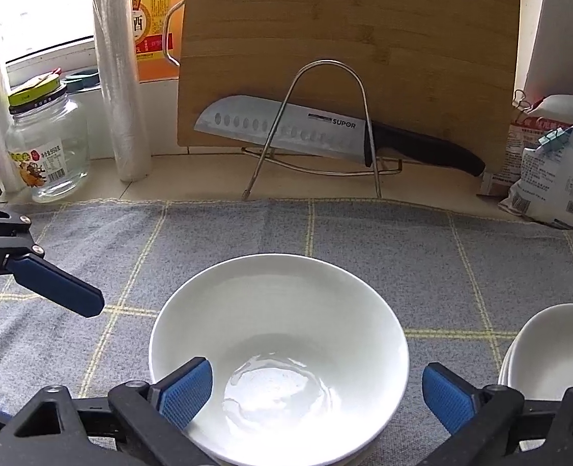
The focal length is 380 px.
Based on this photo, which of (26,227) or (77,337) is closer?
(26,227)

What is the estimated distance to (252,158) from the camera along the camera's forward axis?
0.488 m

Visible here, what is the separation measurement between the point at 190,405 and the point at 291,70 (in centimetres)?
33.2

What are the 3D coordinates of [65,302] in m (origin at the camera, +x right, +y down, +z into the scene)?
(-0.119, 0.033, 0.177)

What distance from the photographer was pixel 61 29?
1.711 feet

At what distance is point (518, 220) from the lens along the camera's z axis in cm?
38.8

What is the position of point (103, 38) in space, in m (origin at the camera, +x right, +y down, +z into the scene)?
(-0.205, -0.220, 0.346)

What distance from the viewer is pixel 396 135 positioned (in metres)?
0.354

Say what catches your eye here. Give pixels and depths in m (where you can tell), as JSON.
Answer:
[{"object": "wire rack", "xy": [361, 106]}, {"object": "bamboo cutting board", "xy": [347, 30], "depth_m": 0.341}, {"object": "glass jar", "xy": [47, 142]}]

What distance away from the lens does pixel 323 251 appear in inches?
13.38

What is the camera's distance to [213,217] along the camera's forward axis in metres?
0.381

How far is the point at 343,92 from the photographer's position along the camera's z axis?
1.171ft

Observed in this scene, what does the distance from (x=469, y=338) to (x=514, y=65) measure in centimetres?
29.5

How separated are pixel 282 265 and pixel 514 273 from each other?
259 mm

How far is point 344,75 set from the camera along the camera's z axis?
35.2 centimetres

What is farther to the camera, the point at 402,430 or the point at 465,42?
the point at 465,42

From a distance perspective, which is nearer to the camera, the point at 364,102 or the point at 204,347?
the point at 204,347

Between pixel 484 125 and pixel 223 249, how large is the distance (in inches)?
11.72
